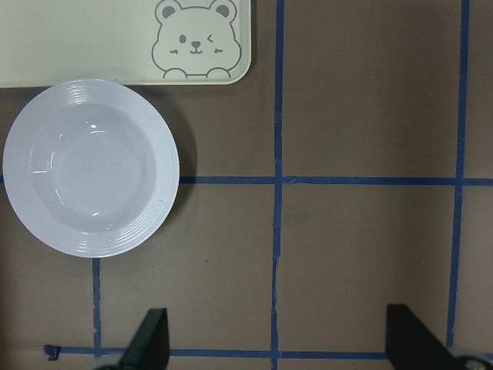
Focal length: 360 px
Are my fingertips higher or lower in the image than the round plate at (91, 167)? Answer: The fingertips are lower in the image.
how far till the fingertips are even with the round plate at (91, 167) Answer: 321 mm more.
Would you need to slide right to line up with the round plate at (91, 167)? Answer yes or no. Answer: no
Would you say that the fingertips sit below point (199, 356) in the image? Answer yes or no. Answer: No.
